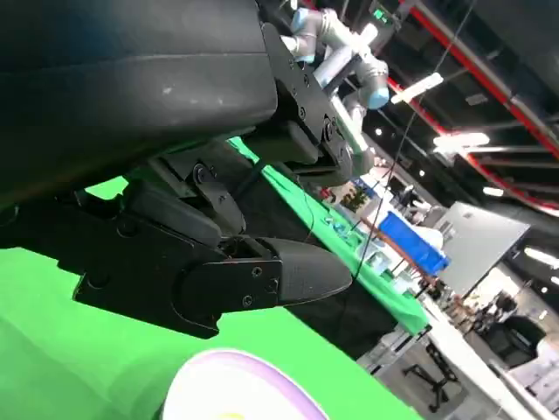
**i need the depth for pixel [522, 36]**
319cm

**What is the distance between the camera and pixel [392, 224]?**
113cm

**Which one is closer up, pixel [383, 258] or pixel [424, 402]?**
pixel [383, 258]

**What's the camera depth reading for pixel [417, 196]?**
580cm

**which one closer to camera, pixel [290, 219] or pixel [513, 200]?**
pixel [290, 219]

